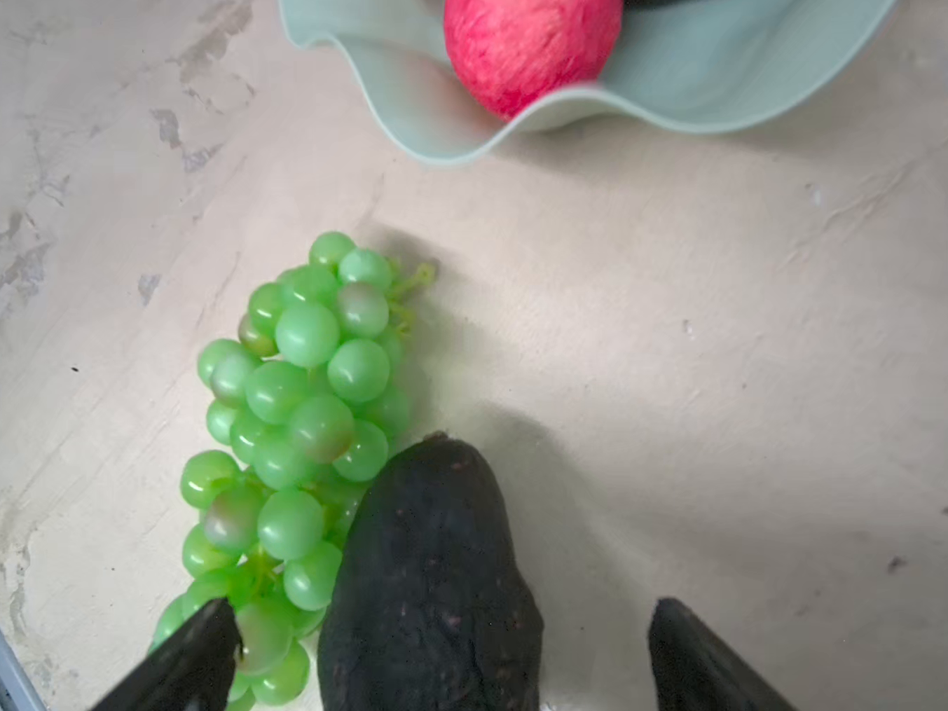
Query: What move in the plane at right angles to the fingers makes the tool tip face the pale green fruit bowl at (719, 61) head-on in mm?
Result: 95 millimeters to the right, 101 millimeters up
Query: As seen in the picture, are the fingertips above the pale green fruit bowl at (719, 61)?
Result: no
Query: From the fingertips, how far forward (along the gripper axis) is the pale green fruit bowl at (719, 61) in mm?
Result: 123 millimeters
